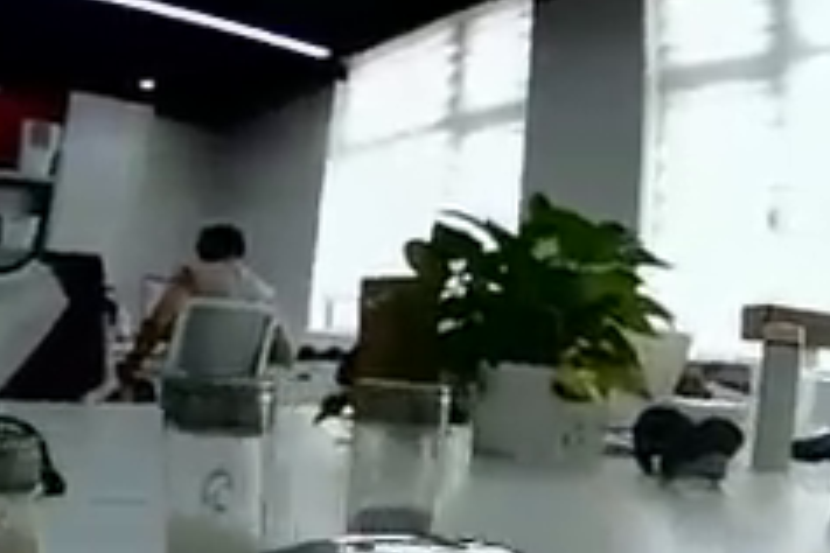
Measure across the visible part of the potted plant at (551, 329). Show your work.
Real span ~ 32.5 cm
Edge pixels: (434, 354), (660, 307)
Span in the image = sqrt((660 - 434)**2 + (354 - 307)**2) = 231 px
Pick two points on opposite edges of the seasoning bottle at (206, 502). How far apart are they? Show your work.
Real span ~ 4.7 cm
Edge pixels: (166, 502), (264, 502)
Span in the image = 264 - 166 = 98 px
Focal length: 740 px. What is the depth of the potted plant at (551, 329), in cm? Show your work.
Depth = focal length * real span / span in the image = 740 * 32.5 / 231 = 104.1 cm
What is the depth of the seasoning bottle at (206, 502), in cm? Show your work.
Depth = focal length * real span / span in the image = 740 * 4.7 / 98 = 35.5 cm
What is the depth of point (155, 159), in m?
5.119
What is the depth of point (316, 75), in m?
4.681
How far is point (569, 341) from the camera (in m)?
0.981
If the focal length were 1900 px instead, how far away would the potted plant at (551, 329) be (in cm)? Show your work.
Depth = focal length * real span / span in the image = 1900 * 32.5 / 231 = 267.3 cm
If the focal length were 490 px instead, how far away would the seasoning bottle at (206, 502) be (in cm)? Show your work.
Depth = focal length * real span / span in the image = 490 * 4.7 / 98 = 23.5 cm
